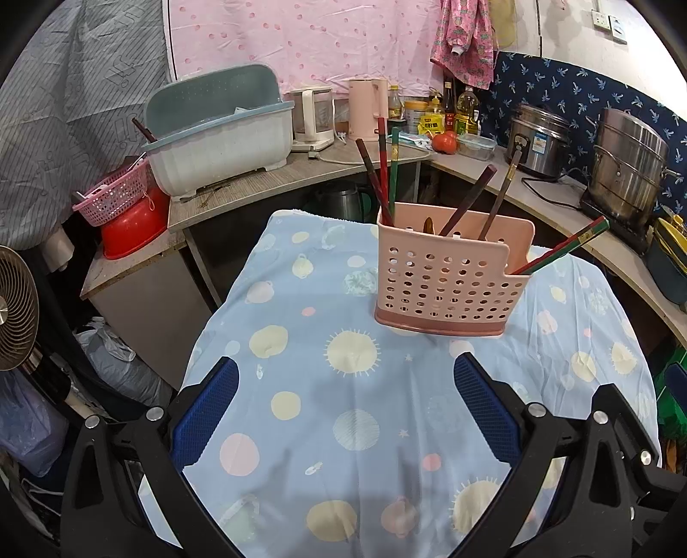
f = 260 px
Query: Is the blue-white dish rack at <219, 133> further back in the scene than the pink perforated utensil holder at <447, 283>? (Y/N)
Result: Y
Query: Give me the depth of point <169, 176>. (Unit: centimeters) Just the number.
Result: 50.4
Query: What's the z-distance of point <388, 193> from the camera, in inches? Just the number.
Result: 11.3
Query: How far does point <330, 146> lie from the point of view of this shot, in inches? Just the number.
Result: 32.9
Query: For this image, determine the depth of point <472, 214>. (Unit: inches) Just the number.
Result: 10.9
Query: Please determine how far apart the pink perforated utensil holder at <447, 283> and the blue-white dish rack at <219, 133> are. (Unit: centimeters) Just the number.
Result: 58.3
